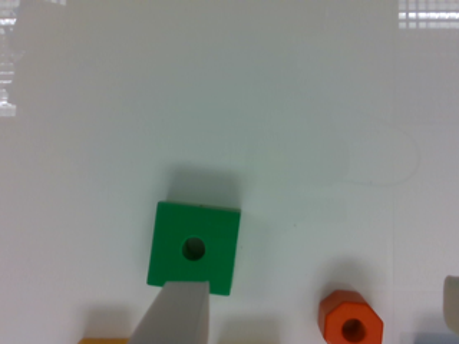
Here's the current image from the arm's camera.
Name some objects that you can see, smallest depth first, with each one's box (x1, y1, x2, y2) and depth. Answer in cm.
orange hexagonal block: [318, 290, 383, 344], 30.5 cm
green square block: [148, 202, 241, 295], 33.0 cm

